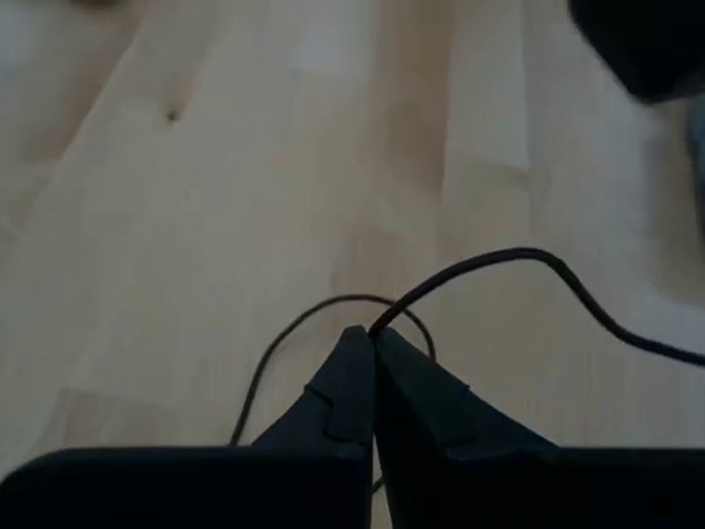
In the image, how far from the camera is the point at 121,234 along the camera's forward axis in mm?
192

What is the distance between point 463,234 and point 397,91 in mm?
91

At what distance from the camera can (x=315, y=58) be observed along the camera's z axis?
0.852 ft

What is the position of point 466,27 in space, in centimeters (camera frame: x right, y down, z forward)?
(6.8, -14.4, 29.3)

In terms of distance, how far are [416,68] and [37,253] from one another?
21.0 cm

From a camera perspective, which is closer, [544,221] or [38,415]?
[38,415]

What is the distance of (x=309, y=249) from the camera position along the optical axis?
203 mm

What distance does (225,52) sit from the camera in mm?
252

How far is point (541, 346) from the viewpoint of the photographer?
0.653ft

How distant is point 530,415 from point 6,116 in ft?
0.86

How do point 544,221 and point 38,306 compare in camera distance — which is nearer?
point 38,306

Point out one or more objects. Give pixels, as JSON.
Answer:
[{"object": "thin cord", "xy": [388, 319]}]

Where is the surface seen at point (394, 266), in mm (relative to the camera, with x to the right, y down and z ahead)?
(17, 1, 206)

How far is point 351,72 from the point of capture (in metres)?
0.26

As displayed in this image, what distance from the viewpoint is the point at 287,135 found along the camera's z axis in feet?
0.76

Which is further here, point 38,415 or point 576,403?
point 576,403

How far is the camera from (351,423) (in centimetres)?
6.3

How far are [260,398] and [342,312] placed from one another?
0.05 meters
